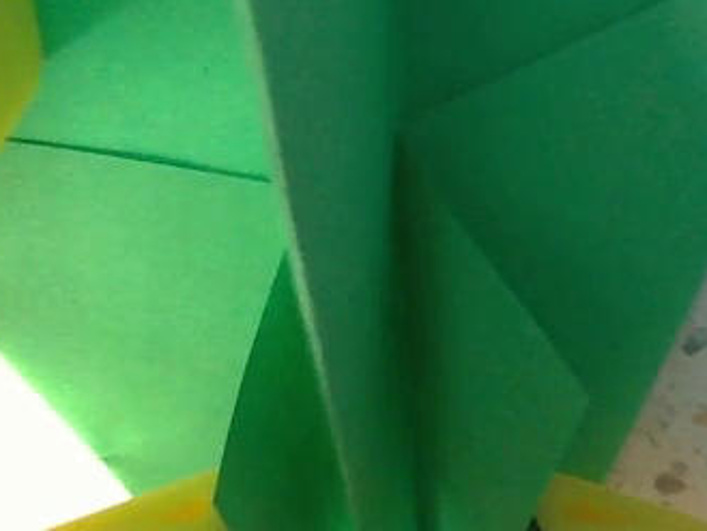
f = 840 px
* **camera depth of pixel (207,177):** 9.2 cm.
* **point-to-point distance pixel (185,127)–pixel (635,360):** 5.4 cm.
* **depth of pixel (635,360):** 9.0 cm.
